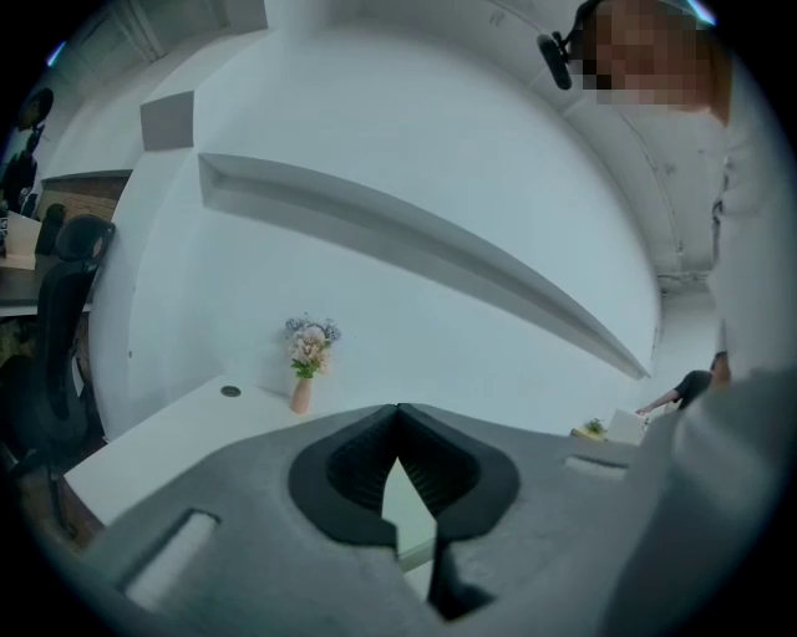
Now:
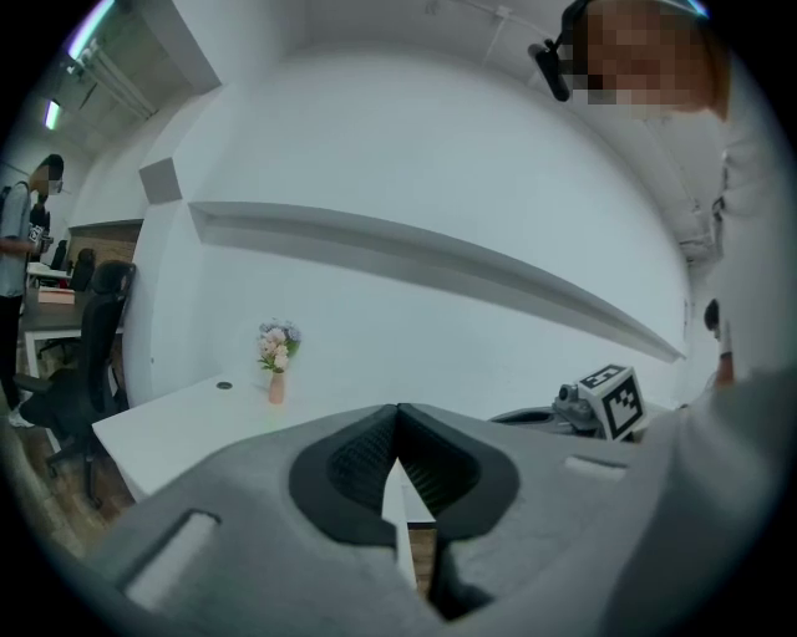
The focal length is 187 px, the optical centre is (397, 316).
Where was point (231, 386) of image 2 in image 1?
[239, 391]
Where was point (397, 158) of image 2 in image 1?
[466, 162]
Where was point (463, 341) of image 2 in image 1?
[491, 349]
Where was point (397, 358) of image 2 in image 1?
[434, 364]
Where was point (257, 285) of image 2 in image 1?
[278, 268]
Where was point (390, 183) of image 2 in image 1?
[460, 187]
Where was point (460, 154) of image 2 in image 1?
[516, 175]
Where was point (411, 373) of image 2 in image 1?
[445, 379]
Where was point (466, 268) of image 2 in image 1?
[501, 281]
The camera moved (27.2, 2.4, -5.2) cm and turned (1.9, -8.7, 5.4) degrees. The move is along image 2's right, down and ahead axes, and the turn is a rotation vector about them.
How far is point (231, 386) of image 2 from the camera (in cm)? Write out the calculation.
Same point in image 1: (239, 391)
Lens distortion: too large to triangulate
Estimated depth ≈ 61.2 cm
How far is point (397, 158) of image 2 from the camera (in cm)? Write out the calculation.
Same point in image 1: (466, 162)
Lens distortion: too large to triangulate
Estimated depth ≈ 57.0 cm
